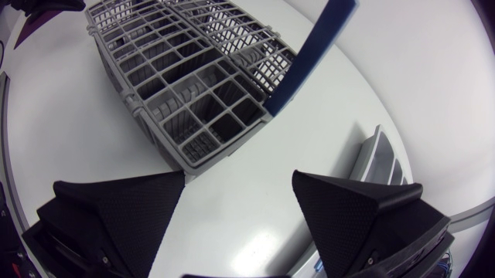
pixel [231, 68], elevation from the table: 4.7 in
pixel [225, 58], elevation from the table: 4.8 in
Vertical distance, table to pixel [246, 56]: 4.7 in
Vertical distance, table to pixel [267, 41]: 4.8 in
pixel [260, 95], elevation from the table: 4.8 in
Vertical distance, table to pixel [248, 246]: 0.0 in
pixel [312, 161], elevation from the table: 0.0 in
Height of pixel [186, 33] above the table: 4.7 in
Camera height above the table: 8.3 in
